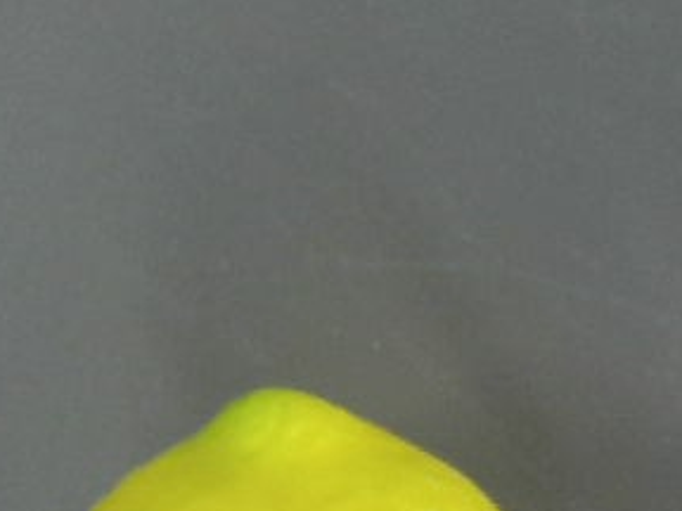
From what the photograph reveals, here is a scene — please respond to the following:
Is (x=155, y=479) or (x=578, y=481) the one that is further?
(x=578, y=481)

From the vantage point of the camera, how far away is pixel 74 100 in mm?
177

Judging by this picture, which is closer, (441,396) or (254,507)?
(254,507)

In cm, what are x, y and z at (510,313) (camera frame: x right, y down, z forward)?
(2.5, 0.9, 16.8)

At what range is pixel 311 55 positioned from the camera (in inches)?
6.79

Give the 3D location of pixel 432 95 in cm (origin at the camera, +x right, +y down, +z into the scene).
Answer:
(1.4, -2.5, 17.0)

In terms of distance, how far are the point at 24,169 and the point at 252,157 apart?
0.039m

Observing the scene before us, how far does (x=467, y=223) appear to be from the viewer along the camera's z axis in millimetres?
169

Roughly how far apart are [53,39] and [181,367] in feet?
0.191

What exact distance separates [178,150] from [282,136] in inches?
0.67

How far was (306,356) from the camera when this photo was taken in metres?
0.172

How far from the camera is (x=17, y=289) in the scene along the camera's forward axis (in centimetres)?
17.8

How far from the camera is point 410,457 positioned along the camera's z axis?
140 millimetres

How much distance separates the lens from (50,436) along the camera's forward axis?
177 millimetres

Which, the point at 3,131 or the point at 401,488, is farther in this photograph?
the point at 3,131

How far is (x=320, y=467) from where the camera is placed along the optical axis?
0.132 meters

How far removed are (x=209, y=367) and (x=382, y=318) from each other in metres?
0.028

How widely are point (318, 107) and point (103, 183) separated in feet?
0.122

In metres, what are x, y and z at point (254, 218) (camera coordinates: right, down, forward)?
(-0.014, -0.006, 0.173)

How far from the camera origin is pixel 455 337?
0.169m

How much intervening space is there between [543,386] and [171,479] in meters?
0.061
